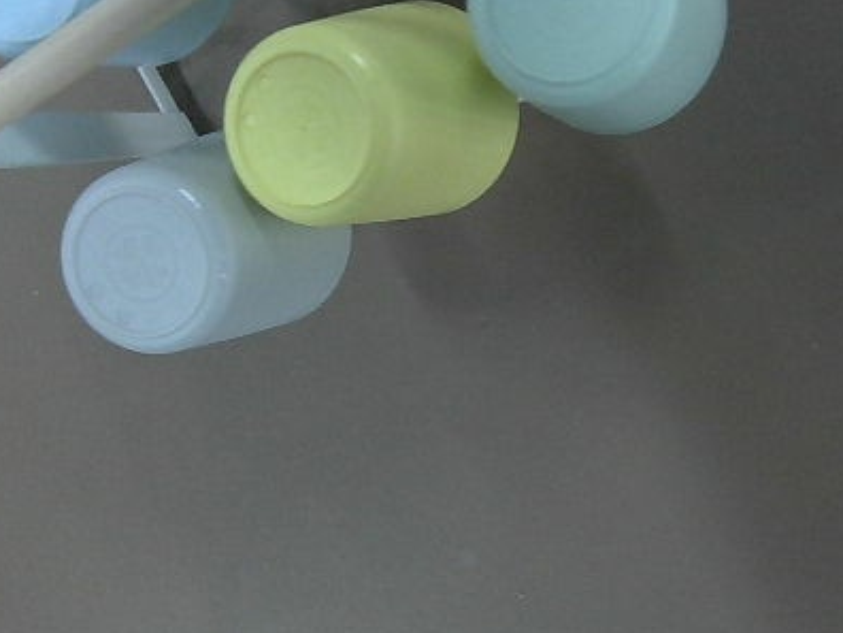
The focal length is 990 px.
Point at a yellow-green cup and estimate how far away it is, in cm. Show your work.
Pixel: (369, 114)
Opposite edges: (354, 13), (387, 217)
Apparent size = √((387 − 354)² + (217 − 13)²) = 207 px
Real size ≈ 6.0 cm
Depth = focal length × real size / apparent size = 990 × 6.0 / 207 = 28.7 cm
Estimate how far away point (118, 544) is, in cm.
49.0
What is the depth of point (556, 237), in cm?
43.5
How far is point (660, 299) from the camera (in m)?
0.43
